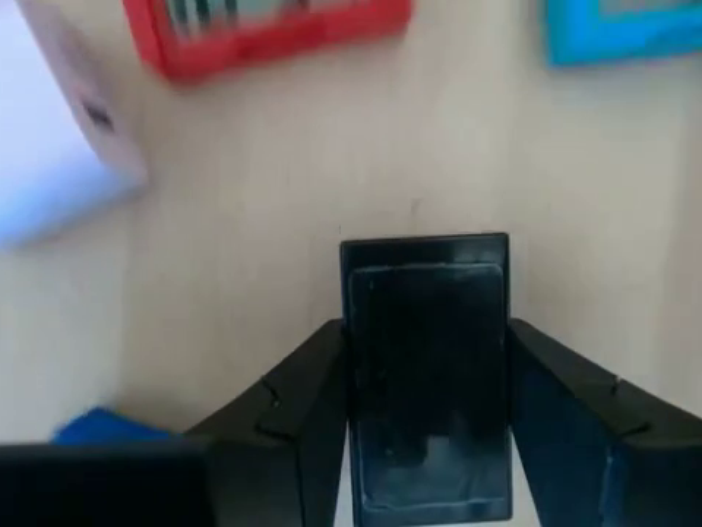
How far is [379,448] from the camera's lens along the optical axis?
0.095 metres

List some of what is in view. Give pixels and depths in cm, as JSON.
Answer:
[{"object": "small black block", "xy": [427, 368], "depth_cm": 9.3}]

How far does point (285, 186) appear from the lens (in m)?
0.124

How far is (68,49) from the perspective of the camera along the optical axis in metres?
0.109

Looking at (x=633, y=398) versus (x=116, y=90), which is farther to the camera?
(x=116, y=90)

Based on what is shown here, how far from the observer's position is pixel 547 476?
0.256ft

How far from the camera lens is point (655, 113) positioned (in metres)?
0.119

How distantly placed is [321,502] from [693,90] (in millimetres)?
134

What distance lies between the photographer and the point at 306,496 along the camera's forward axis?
66 mm

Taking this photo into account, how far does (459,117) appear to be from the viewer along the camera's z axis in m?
0.121

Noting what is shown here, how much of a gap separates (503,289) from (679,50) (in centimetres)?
8.1

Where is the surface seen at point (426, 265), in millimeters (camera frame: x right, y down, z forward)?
(15, 0, 92)

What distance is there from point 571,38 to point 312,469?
0.356 feet

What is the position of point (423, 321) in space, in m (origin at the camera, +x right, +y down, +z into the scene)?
(0.014, 0.011, 0.093)

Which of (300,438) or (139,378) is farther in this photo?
(139,378)

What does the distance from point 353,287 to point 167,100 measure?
0.237 feet

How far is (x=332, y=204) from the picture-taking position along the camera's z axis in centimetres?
12.4
